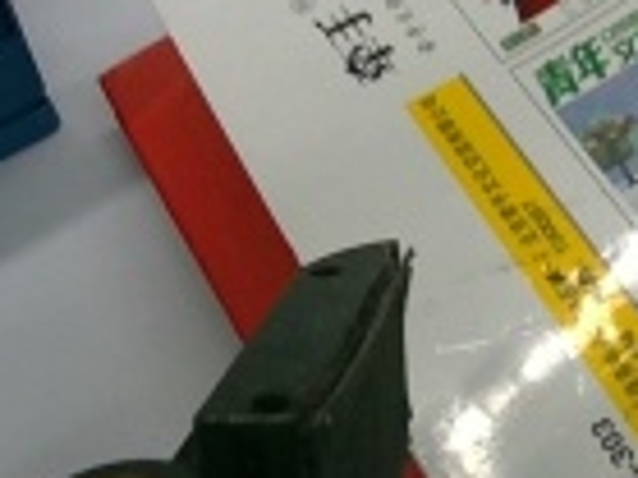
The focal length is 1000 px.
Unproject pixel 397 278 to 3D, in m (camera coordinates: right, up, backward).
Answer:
(0.007, -0.003, -0.088)

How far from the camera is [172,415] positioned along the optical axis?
0.165 m

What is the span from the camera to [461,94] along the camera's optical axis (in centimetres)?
14.9

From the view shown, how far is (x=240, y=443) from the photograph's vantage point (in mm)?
69

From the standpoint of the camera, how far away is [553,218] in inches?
5.47

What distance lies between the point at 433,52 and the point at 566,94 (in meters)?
0.021

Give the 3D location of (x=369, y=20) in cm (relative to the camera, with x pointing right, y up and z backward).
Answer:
(0.8, 3.4, -15.7)

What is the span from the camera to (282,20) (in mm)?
161

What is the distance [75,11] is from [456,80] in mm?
104

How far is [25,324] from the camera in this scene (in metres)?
0.178

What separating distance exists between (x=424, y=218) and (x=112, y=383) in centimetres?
6.0

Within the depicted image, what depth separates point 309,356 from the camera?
0.076 meters

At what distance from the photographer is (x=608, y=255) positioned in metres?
0.135

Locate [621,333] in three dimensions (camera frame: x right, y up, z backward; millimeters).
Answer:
(41, -13, -131)

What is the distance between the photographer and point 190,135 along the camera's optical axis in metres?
0.183

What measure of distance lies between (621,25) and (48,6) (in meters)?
0.127
